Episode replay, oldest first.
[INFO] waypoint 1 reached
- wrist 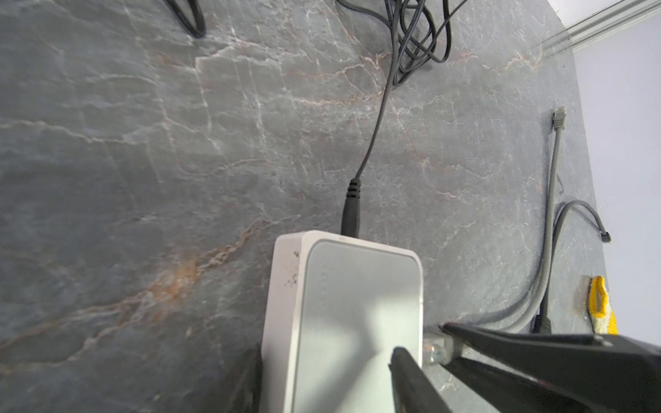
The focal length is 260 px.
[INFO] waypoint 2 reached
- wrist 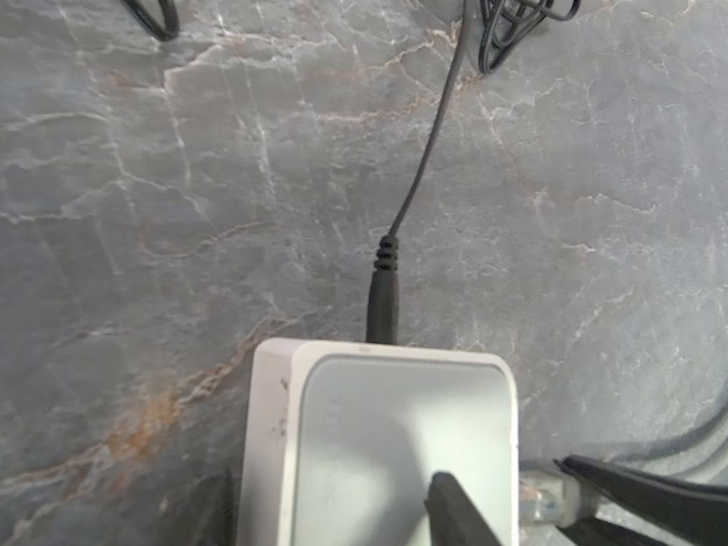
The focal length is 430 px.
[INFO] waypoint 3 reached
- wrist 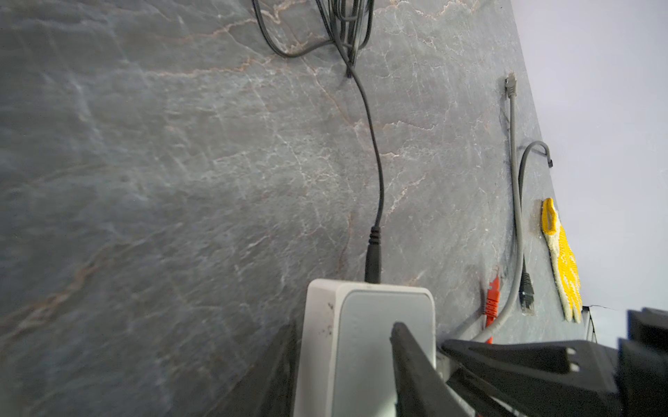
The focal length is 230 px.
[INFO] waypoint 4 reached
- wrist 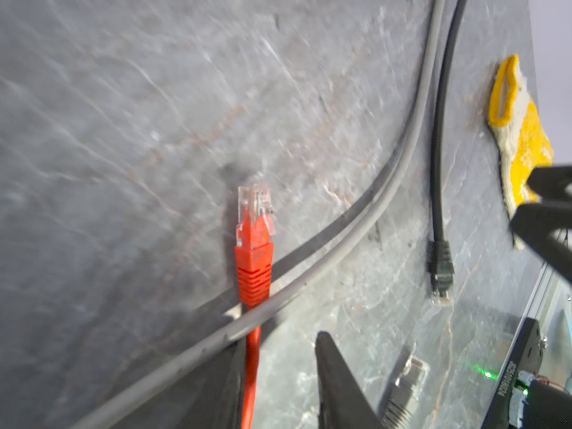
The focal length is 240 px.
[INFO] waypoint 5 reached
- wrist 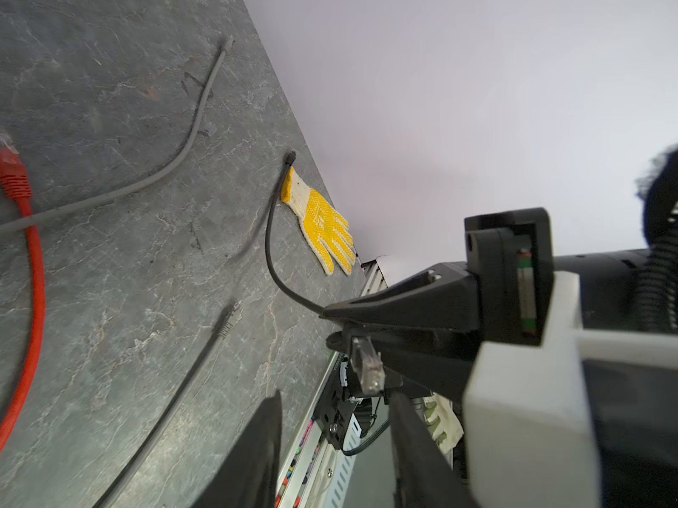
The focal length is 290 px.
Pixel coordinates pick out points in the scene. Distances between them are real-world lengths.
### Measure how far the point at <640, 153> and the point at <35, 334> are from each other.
815mm

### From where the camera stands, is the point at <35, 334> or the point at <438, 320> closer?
the point at <438, 320>

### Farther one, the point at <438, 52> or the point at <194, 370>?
the point at <438, 52>

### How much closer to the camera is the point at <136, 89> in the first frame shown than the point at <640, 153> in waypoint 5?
422mm

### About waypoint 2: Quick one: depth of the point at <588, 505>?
143mm

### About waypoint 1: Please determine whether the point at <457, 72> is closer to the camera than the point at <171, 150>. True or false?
false

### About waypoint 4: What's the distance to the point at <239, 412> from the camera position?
62mm

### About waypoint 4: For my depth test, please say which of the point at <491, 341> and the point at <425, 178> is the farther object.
the point at <491, 341>

